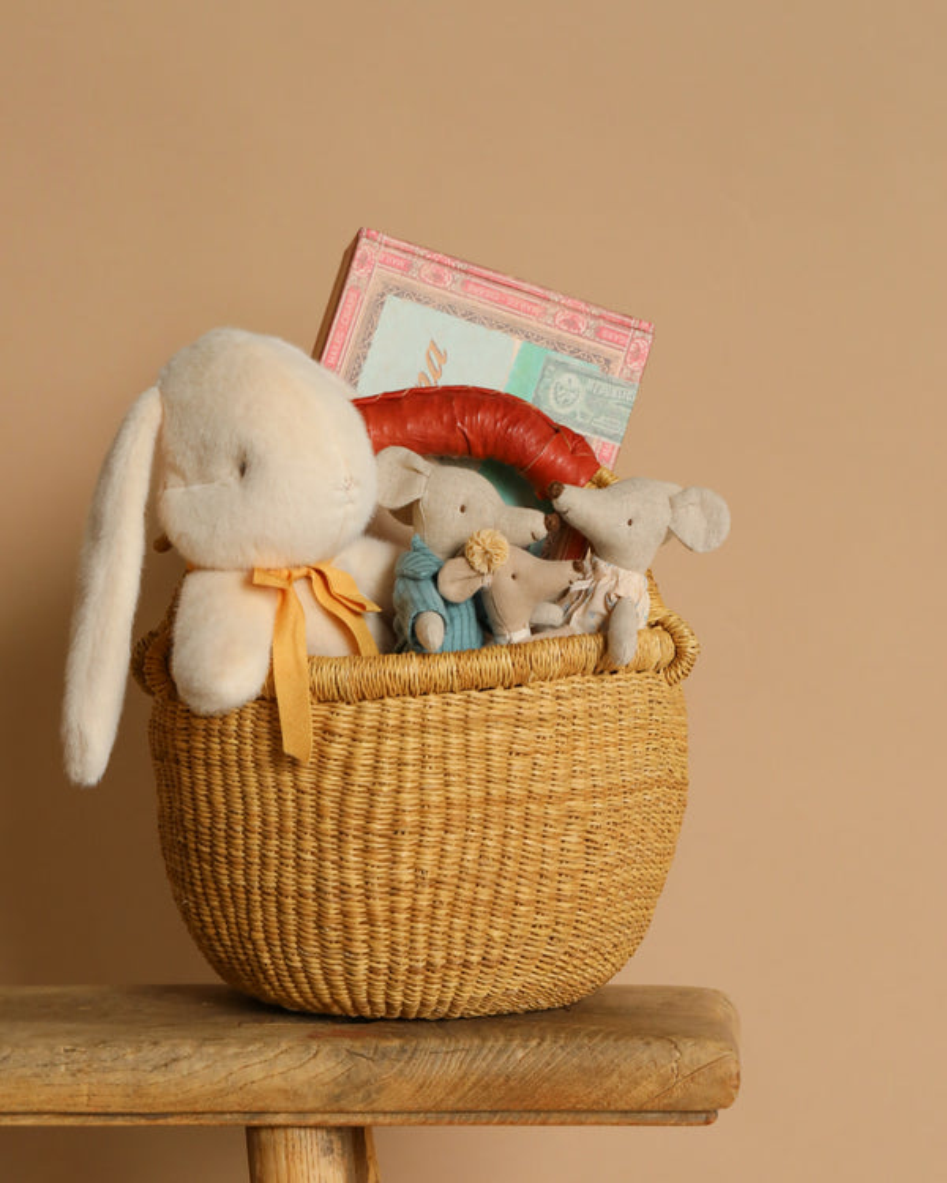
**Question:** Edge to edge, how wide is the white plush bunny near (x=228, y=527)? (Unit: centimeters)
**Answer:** 11.6cm

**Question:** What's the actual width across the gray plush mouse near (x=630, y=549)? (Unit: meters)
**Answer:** 0.067m

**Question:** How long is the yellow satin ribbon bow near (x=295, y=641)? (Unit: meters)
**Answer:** 0.069m

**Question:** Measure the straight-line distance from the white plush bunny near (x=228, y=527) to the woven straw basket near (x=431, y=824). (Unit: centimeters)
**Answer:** 12.9cm

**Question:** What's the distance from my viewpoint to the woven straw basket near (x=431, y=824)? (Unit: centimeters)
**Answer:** 77.1cm

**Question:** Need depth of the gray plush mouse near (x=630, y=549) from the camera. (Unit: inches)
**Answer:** 33.2in

